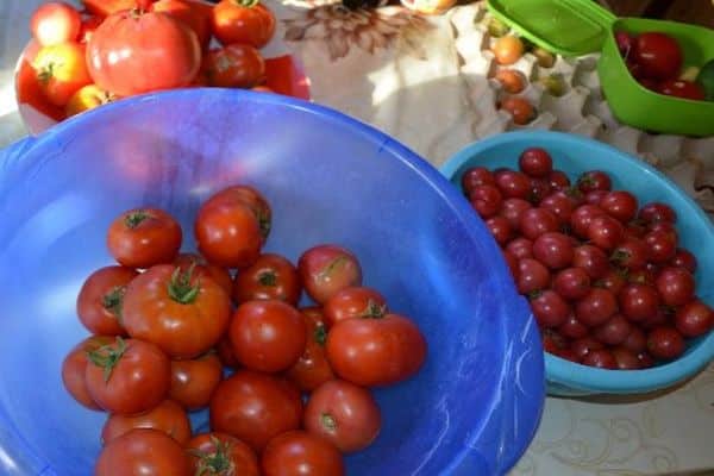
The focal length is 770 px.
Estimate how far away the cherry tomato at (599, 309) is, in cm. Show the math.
Edges: (581, 322), (612, 293)
True size ≈ 4.7 cm
Size in the image = √((612 - 581)² + (322 - 293)²) = 42 px
Distance from the camera = focal length × true size / size in the image = 770 × 4.7 / 42 = 86.2 cm
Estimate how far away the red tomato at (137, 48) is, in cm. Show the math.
Edges: (86, 53), (202, 53)
True size ≈ 11.8 cm
Size in the image = 202 - 86 = 116 px
Distance from the camera = focal length × true size / size in the image = 770 × 11.8 / 116 = 78.3 cm
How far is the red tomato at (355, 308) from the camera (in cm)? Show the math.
Edges: (323, 312), (384, 298)
True size ≈ 5.4 cm
Size in the image = √((384 - 323)² + (312 - 298)²) = 63 px
Distance from the camera = focal length × true size / size in the image = 770 × 5.4 / 63 = 66.0 cm
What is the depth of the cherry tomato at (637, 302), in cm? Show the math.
Edges: (619, 303), (659, 303)
True size ≈ 4.4 cm
Size in the image = 659 - 619 = 40 px
Distance from the camera = focal length × true size / size in the image = 770 × 4.4 / 40 = 84.7 cm
